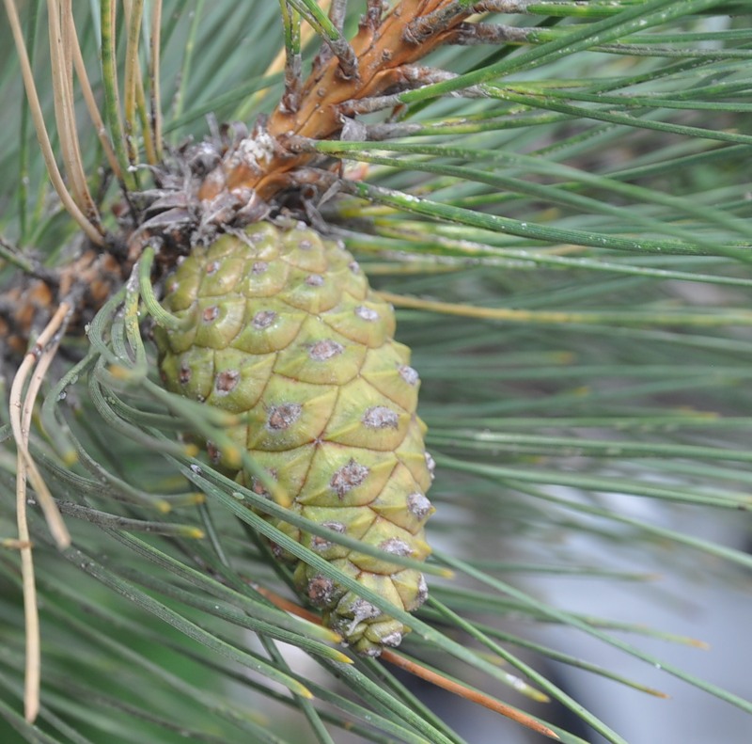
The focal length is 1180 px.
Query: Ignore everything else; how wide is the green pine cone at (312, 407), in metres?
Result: around 0.031 metres
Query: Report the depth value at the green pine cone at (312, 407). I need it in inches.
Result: around 6.6 inches
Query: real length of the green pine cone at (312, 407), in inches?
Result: around 2.4 inches
